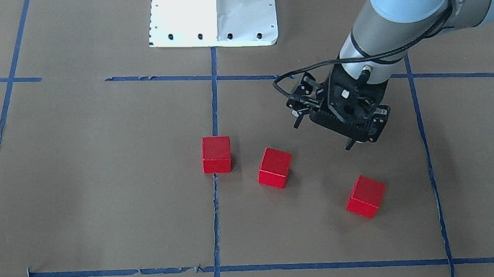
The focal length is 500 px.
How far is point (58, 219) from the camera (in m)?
0.856
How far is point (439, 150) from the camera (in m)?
0.955
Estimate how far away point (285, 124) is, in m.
0.959
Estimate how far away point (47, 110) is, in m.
0.951
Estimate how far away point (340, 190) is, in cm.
90.6
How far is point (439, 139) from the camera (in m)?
0.962
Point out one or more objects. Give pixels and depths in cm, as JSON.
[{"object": "wrinkled vertical blue tape", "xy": [415, 101], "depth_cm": 99.5}, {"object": "torn horizontal blue tape", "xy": [84, 273], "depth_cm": 82.0}]
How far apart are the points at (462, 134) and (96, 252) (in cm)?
71.9
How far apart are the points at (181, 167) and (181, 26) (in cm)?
32.2
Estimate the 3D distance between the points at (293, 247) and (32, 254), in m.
0.440
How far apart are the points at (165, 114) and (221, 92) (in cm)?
11.9
